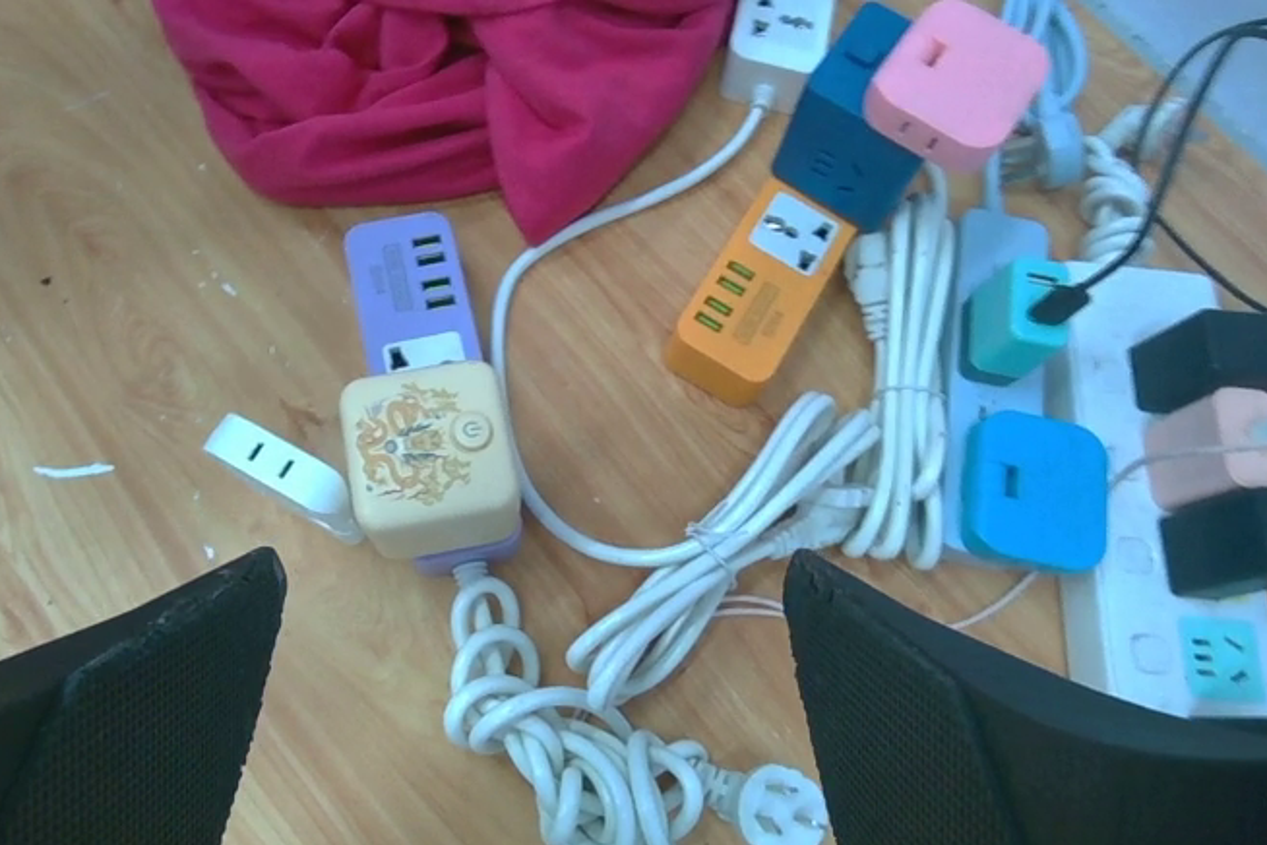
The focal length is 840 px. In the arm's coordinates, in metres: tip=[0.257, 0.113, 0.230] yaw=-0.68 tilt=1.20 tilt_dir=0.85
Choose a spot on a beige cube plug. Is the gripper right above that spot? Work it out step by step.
Beige cube plug: at (425, 417)
Where the gripper would land: (493, 667)
Offset right in the image ≈ -0.029 m
Offset up in the image ≈ 0.077 m
Image right, in the arm's axes = (cos(yaw), sin(yaw)) = (cos(-0.68), sin(-0.68)) = (0.778, -0.629)
Image up, in the arm's axes = (-sin(yaw), cos(yaw)) = (0.629, 0.778)
Move = offset right × image right + offset up × image up = -0.029 × (0.778, -0.629) + 0.077 × (0.629, 0.778) = (0.026, 0.078) m
Target = tip + move = (0.257, 0.113) + (0.026, 0.078) = (0.283, 0.191) m
Length of the move = √(0.026² + 0.078²) = 0.082 m
Lined up (within 0.02 m)? 0.082 ≥ 0.02, so no
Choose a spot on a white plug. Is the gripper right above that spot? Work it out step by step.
White plug: at (768, 799)
Where the gripper would land: (493, 667)
Offset right in the image ≈ 0.103 m
Offset up in the image ≈ -0.048 m
Image right, in the arm's axes = (cos(yaw), sin(yaw)) = (cos(-0.68), sin(-0.68)) = (0.778, -0.629)
Image up, in the arm's axes = (-sin(yaw), cos(yaw)) = (0.629, 0.778)
Move = offset right × image right + offset up × image up = 0.103 × (0.778, -0.629) + (-0.048) × (0.629, 0.778) = (0.050, -0.102) m
Target = tip + move = (0.257, 0.113) + (0.050, -0.102) = (0.307, 0.011) m
Length of the move = √(0.050² + (-0.102)²) = 0.114 m
Lined up (within 0.02 m)? 0.114 ≥ 0.02, so no
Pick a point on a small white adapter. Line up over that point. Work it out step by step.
Small white adapter: at (768, 62)
Where the gripper would land: (493, 667)
Offset right in the image ≈ 0.127 m
Offset up in the image ≈ 0.297 m
Image right, in the arm's axes = (cos(yaw), sin(yaw)) = (cos(-0.68), sin(-0.68)) = (0.778, -0.629)
Image up, in the arm's axes = (-sin(yaw), cos(yaw)) = (0.629, 0.778)
Move = offset right × image right + offset up × image up = 0.127 × (0.778, -0.629) + 0.297 × (0.629, 0.778) = (0.286, 0.151) m
Target = tip + move = (0.257, 0.113) + (0.286, 0.151) = (0.543, 0.264) m
Length of the move = √(0.286² + 0.151²) = 0.323 m
Already lined up (within 0.02 m)? 0.323 ≥ 0.02, so no
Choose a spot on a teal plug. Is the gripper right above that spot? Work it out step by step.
Teal plug: at (1014, 344)
Where the gripper would land: (493, 667)
Offset right in the image ≈ 0.208 m
Offset up in the image ≈ 0.129 m
Image right, in the arm's axes = (cos(yaw), sin(yaw)) = (cos(-0.68), sin(-0.68)) = (0.778, -0.629)
Image up, in the arm's axes = (-sin(yaw), cos(yaw)) = (0.629, 0.778)
Move = offset right × image right + offset up × image up = 0.208 × (0.778, -0.629) + 0.129 × (0.629, 0.778) = (0.243, -0.030) m
Target = tip + move = (0.257, 0.113) + (0.243, -0.030) = (0.500, 0.083) m
Length of the move = √(0.243² + (-0.030)²) = 0.245 m
Lined up (within 0.02 m)? 0.245 ≥ 0.02, so no
